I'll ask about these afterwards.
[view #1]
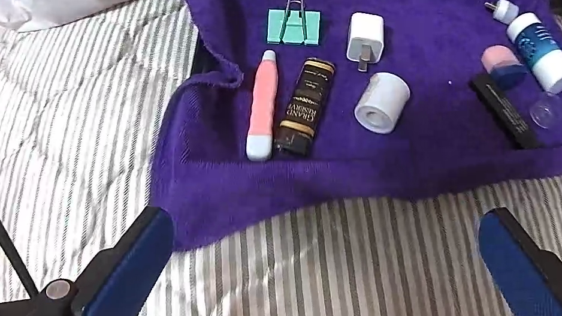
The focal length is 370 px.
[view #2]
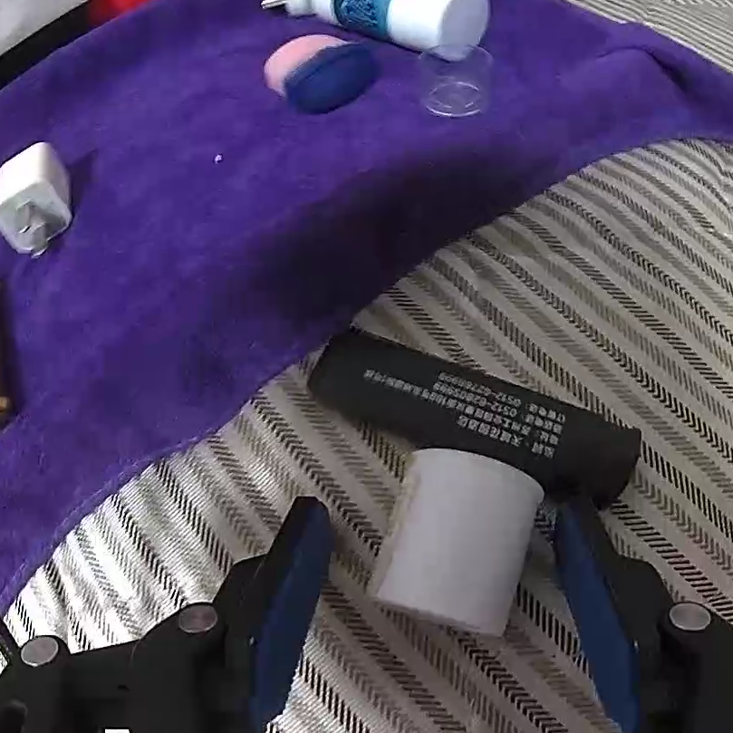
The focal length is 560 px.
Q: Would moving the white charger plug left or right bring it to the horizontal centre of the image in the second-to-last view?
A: left
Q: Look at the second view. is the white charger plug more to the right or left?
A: left
